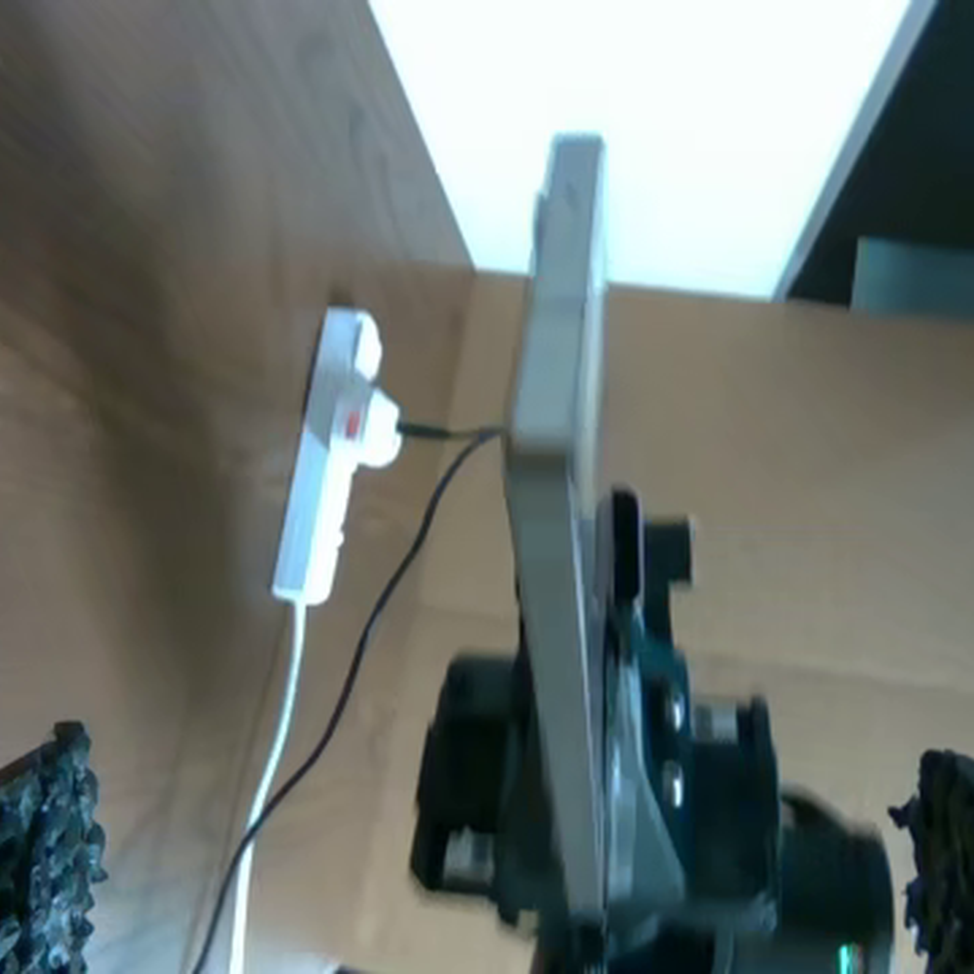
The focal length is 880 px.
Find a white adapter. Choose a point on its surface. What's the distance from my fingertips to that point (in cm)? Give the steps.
Where the fingertips would meet: at (520, 799), depth: about 9.5 cm
White adapter: at (350, 436), depth: about 58.8 cm
Ahead = object depth - fingertip depth = 58.8 - 9.5 = 49.3 cm
Right of the fingertips: about -11.9 cm
Down from the fingertips: about -6.8 cm
Distance = sqrt(ahead^2 + right^2 + down^2) = sqrt(49.3^2 + (-11.9)^2 + (-6.8)^2) = 51.2 cm
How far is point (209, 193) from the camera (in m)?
0.440
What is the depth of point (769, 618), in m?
0.921
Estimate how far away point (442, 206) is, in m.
0.890
